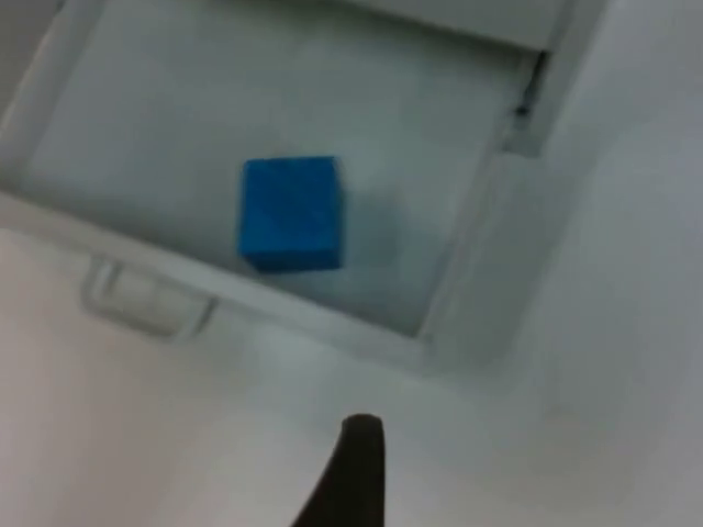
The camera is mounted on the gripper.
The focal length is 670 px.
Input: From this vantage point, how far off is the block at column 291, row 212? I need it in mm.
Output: 348 millimetres, roughly.
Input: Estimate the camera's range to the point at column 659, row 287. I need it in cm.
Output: Its depth is about 37.8 centimetres.
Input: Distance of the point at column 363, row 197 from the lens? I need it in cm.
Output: Maybe 41.0 centimetres.
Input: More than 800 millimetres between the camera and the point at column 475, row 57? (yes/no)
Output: no
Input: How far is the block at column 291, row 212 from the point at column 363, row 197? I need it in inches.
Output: I get 2.9 inches.
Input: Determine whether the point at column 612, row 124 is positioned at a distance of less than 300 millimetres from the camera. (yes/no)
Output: no
